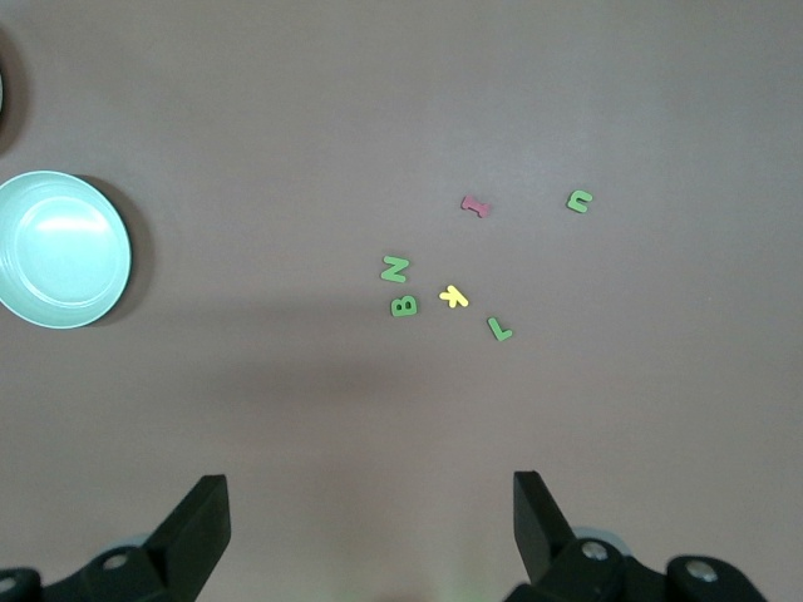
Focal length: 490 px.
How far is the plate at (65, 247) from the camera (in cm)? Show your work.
True size ~ 18.7 cm
Opposite edges: (65, 174), (65, 327)
Size in the image = 327 - 174 = 153 px
Depth = focal length * true size / size in the image = 490 * 18.7 / 153 = 59.9 cm
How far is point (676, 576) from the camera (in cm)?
9.5
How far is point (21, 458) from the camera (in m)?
0.650
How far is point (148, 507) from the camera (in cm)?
65.3
